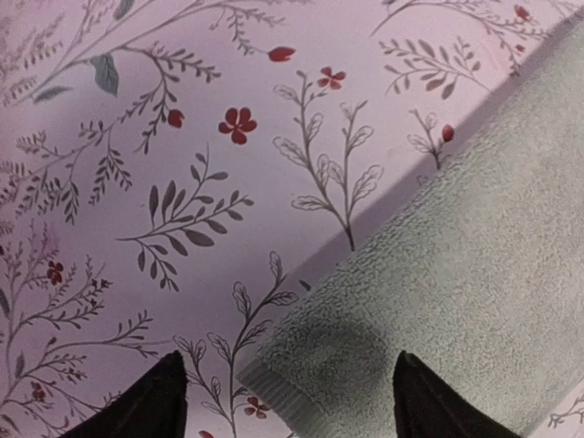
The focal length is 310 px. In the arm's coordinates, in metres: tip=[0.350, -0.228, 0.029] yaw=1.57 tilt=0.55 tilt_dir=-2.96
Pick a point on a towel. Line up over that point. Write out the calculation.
Towel: pixel (467, 283)
Where the gripper would land: (296, 350)
Offset right in the picture ≈ 0.070 m
Offset up in the picture ≈ 0.025 m
Picture right, in the arm's axes = (cos(yaw), sin(yaw)) = (cos(1.57), sin(1.57)) = (0.001, 1.000)
Picture up, in the arm's axes = (-sin(yaw), cos(yaw)) = (-1.000, 0.001)
Move = offset right × picture right + offset up × picture up = 0.070 × (0.001, 1.000) + 0.025 × (-1.000, 0.001) = (-0.025, 0.070) m
Goal = tip + move = (0.350, -0.228) + (-0.025, 0.070) = (0.325, -0.158) m
Distance to move = √((-0.025)² + 0.070²) = 0.074 m
Lined up to begin with (within 0.02 m)? 0.074 ≥ 0.02, so no
